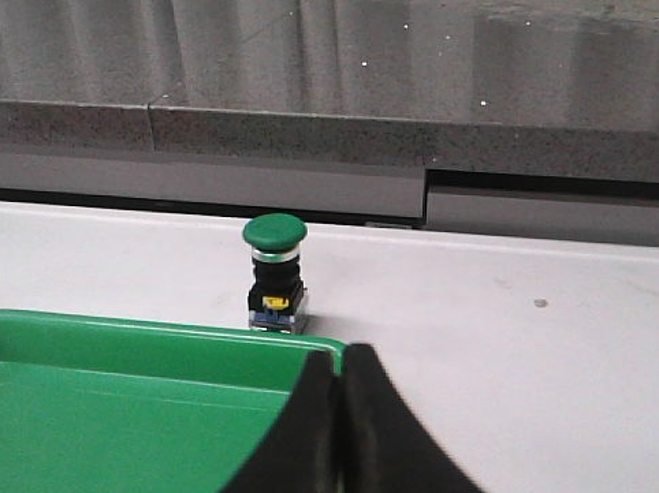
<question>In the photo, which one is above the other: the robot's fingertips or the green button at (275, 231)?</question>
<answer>The green button at (275, 231)</answer>
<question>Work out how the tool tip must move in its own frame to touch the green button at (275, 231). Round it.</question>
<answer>Left by 4 centimetres, then down by 8 centimetres, then forward by 27 centimetres</answer>
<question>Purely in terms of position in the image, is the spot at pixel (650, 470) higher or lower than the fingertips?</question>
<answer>Lower</answer>
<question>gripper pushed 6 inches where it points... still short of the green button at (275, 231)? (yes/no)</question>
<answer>Yes</answer>
